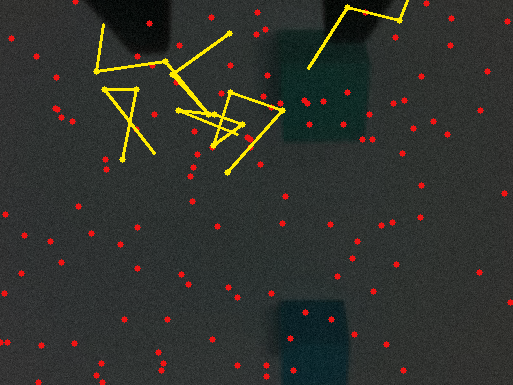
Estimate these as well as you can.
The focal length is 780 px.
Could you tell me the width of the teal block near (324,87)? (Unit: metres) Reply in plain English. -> Somewhere near 0.041 meters.
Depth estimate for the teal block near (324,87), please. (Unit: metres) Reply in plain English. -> It's about 0.352 meters away.
